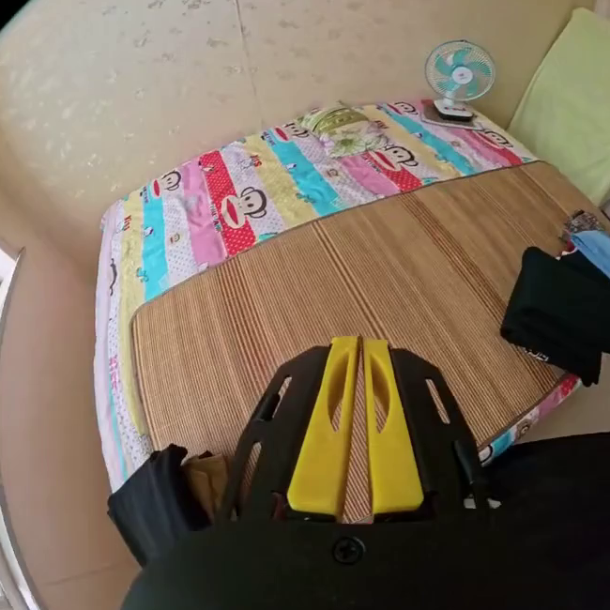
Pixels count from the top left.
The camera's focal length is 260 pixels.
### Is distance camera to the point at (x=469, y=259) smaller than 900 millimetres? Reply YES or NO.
YES

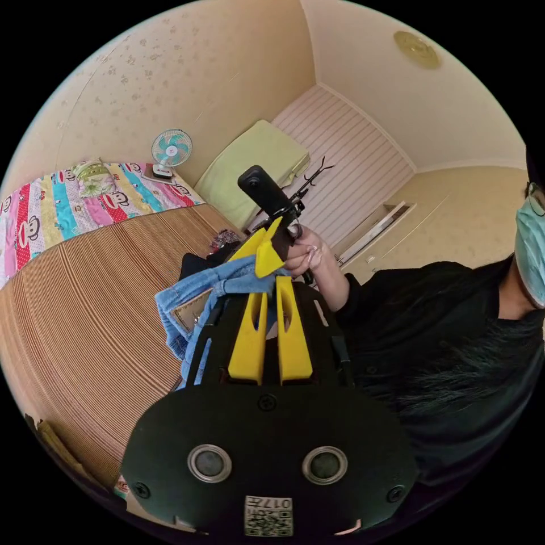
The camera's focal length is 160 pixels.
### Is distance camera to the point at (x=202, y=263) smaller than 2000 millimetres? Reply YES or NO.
YES

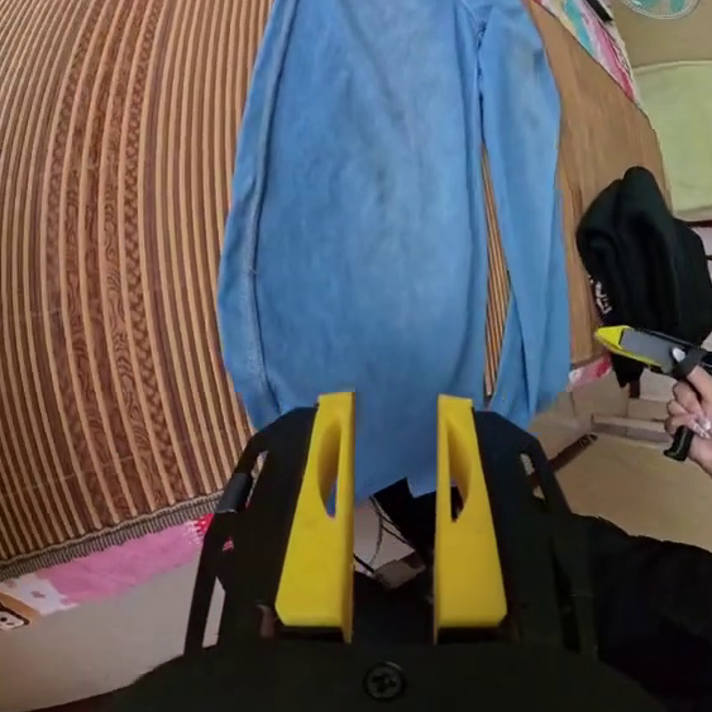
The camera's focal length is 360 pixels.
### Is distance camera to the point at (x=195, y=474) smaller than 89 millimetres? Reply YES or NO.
NO

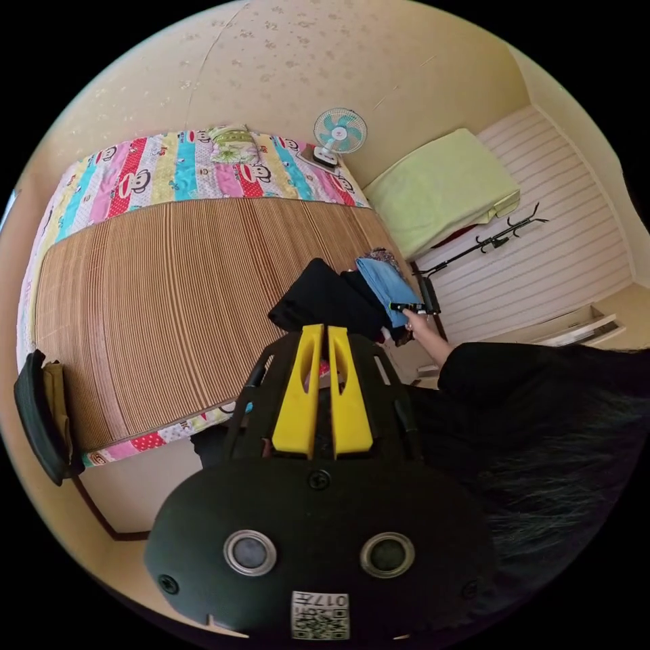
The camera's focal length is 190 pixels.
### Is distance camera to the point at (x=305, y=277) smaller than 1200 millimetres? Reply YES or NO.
YES

